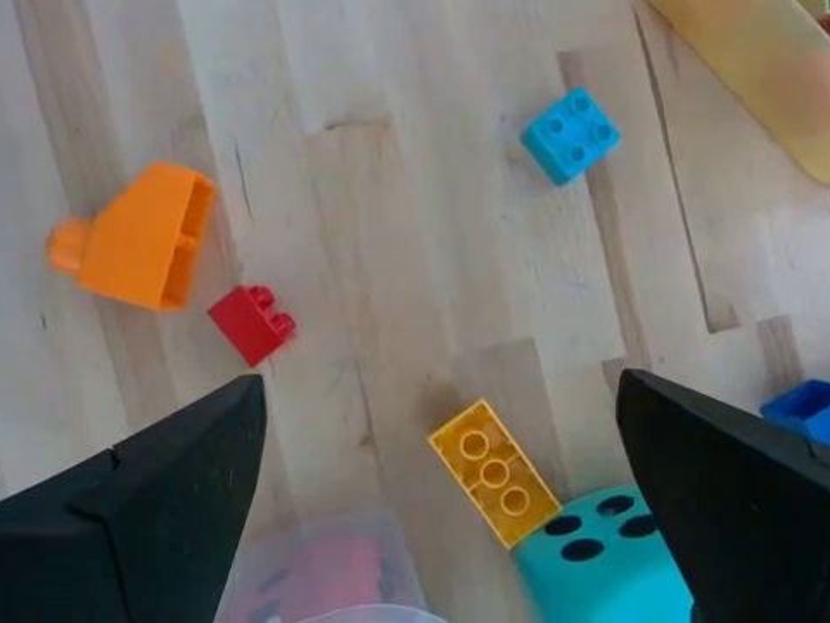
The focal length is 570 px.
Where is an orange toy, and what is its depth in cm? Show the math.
Position in the image: (125, 253)
Endpoints: (110, 296), (143, 172)
Size in the image = √((143 - 110)² + (296 - 172)²) = 128 px
Real size ≈ 5.6 cm
Distance from the camera = focal length × real size / size in the image = 570 × 5.6 / 128 = 24.9 cm
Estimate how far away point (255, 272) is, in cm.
27.7
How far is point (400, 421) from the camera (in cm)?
27.9
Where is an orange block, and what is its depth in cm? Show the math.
Position in the image: (476, 447)
Endpoints: (455, 419), (534, 528)
Size in the image = √((534 - 455)² + (528 - 419)²) = 135 px
Real size ≈ 6.2 cm
Distance from the camera = focal length × real size / size in the image = 570 × 6.2 / 135 = 26.2 cm
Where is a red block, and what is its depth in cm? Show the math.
Position in the image: (256, 329)
Endpoints: (231, 293), (276, 348)
Size in the image = √((276 - 231)² + (348 - 293)²) = 71 px
Real size ≈ 3.1 cm
Distance from the camera = focal length × real size / size in the image = 570 × 3.1 / 71 = 24.9 cm
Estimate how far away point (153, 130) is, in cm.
27.6
